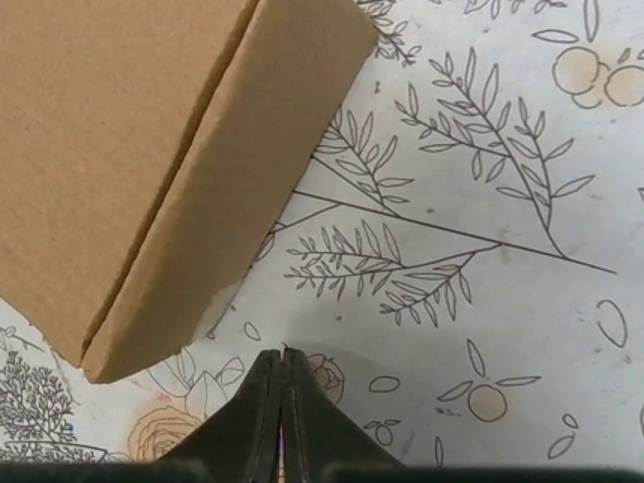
What distance separates the point at (602, 59) from the camera? In inches, please. 5.0
Give me the depth of the point at (454, 351). In inches, please. 5.7
Quick one: how much further out is the point at (203, 288) than the point at (188, 452)? In inches, please. 2.4
Range to the point at (122, 453)? In inches, please. 7.4
